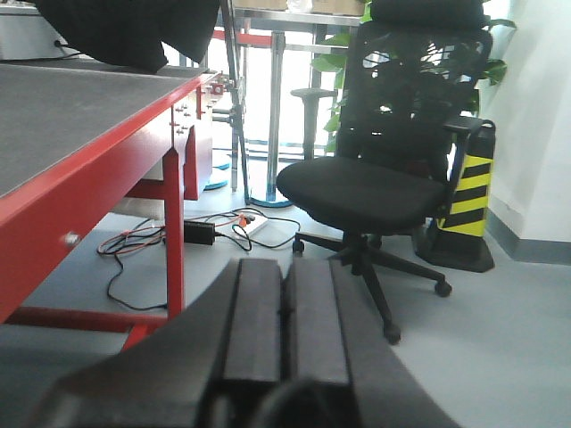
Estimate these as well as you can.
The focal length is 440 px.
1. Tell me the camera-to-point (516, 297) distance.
1.7 m
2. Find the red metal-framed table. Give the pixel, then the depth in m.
(107, 152), 0.6 m
